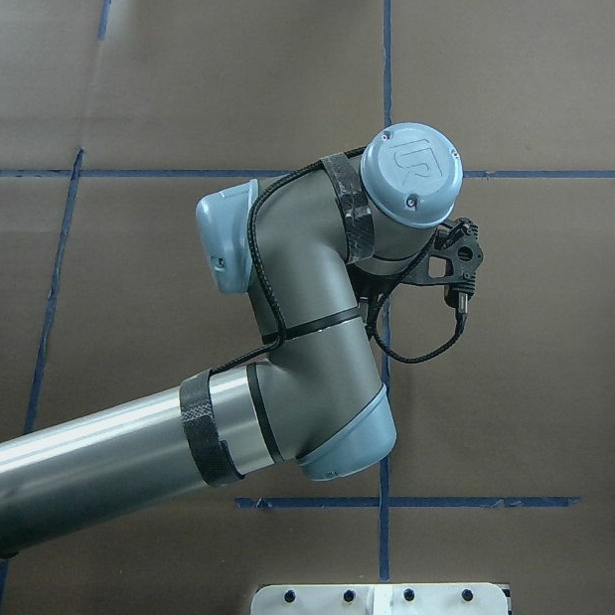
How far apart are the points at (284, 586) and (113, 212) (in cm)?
49.2
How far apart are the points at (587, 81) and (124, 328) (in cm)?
67.9
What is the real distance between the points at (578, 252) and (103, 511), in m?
0.60
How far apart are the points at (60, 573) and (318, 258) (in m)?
0.50
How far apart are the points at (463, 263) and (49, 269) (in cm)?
52.6
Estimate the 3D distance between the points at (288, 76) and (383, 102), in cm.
13.5
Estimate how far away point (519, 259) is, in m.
0.86
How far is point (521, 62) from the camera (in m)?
0.97
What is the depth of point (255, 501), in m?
0.76
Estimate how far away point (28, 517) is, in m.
0.45
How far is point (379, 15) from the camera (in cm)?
98.6
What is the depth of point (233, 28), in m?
0.98
